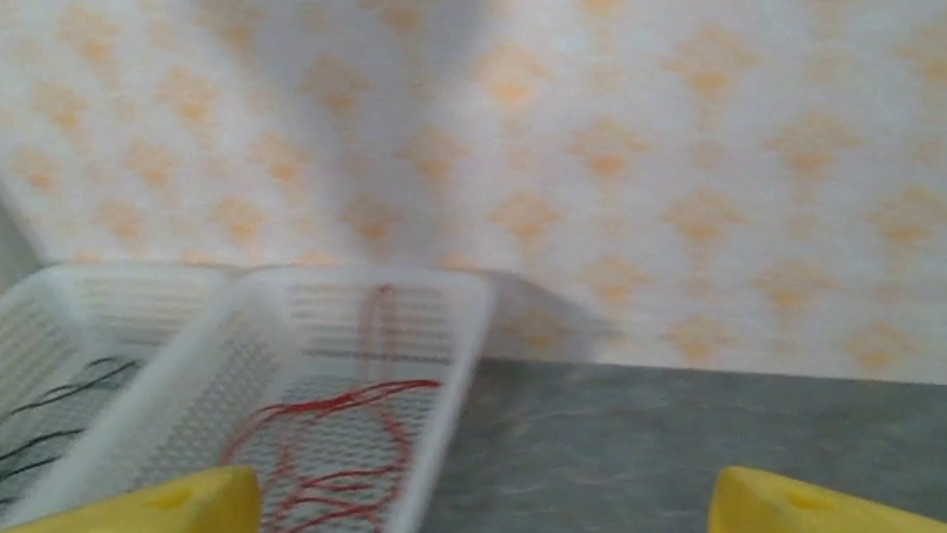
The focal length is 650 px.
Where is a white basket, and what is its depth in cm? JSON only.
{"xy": [69, 317], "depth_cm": 72.4}
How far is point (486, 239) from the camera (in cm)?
57.1
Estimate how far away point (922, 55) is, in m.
0.41
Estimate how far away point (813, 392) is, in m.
0.55
